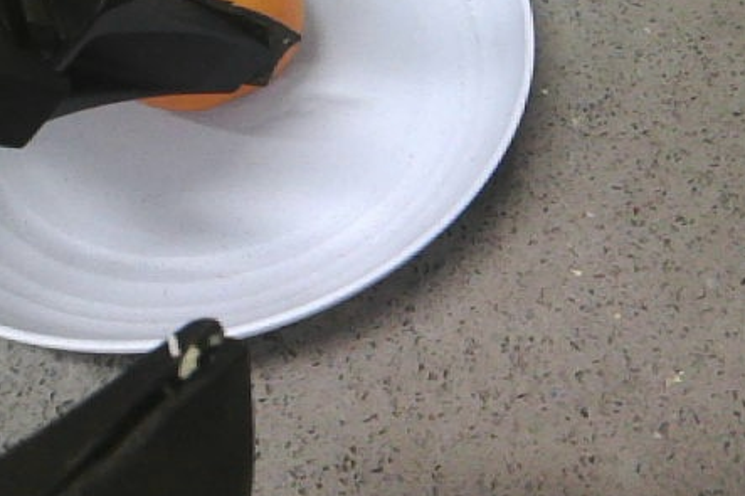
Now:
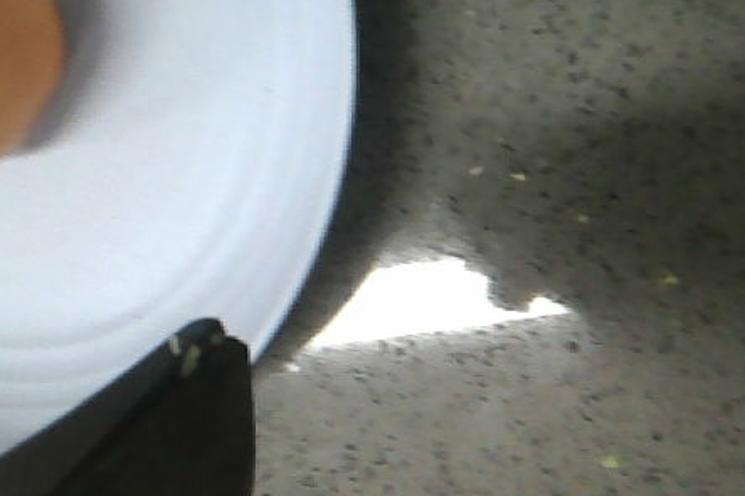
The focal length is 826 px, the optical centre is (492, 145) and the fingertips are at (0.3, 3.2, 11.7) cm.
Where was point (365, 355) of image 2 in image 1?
[401, 371]
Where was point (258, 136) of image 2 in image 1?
[387, 183]
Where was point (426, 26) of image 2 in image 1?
[537, 161]
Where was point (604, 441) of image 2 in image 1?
out of view
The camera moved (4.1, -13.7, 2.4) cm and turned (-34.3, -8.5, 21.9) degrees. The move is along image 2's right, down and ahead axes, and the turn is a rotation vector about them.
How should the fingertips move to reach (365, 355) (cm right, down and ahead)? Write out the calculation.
In image 1: (401, 371)
Lens distortion: small
With the camera's turn undone = (401, 371) rotated by (34.3, 8.5, -21.9) degrees = (519, -134)
Shift in y = -134 - 355 = -489 px
Pixels from centre = -134 - 145 = -279 px
Depth = (focal length * move down - pixels from centre * move ahead) / shift = (826 * (-13.7) - (-279) * 2.4) / (-489) = (-11316.2 - (-669.6)) / (-489) = -10646.6 / (-489) = 21.8 cm
Right of the camera = (x - centre x) * depth / focal length = (365 - 492) * 21.8 / 826 = -3.4 cm
Down from the camera = (y - centre y) * depth / focal length = (355 - 145) * 21.8 / 826 = 5.5 cm
From the fingertips = (right, down, depth) - fingertips = (-3.4, 5.5, 21.8) - (0.3, 3.2, 11.7) = (-3.7, 2.3, 10.1) cm
Between the fingers? no
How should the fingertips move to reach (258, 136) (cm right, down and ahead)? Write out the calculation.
In image 1: (387, 183)
Lens distortion: small
With the camera's turn undone = (387, 183) rotated by (34.3, 8.5, -21.9) degrees = (423, -329)
Shift in y = -329 - 136 = -465 px
Pixels from centre = -329 - 145 = -474 px
Depth = (focal length * move down - pixels from centre * move ahead) / shift = (826 * (-13.7) - (-474) * 2.4) / (-465) = (-11316.2 - (-1137.6)) / (-465) = -10178.6 / (-465) = 21.9 cm
Right of the camera = (x - centre x) * depth / focal length = (258 - 492) * 21.9 / 826 = -6.2 cm
Down from the camera = (y - centre y) * depth / focal length = (136 - 145) * 21.9 / 826 = -0.2 cm
From the fingertips = (right, down, depth) - fingertips = (-6.2, -0.2, 21.9) - (0.3, 3.2, 11.7) = (-6.5, -3.4, 10.2) cm
Between the fingers? no
